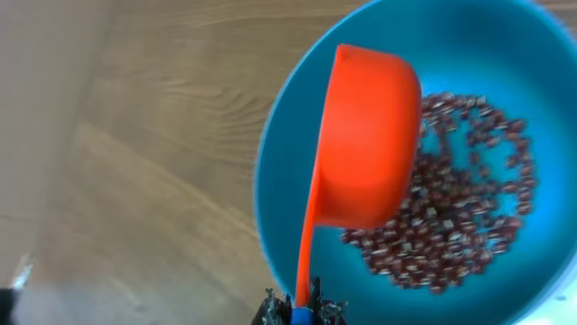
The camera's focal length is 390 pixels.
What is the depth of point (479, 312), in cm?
16.8
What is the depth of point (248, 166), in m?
0.39
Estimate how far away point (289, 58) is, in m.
0.39
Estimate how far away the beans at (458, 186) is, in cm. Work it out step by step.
True span ≈ 11.0 cm
Opposite edges: (399, 287), (503, 111)
Span in pixels = √((503 − 399)² + (287 − 111)²) = 204 px
Distance from the camera = focal length × true span / span in pixels = 390 × 11.0 / 204 = 21.0 cm
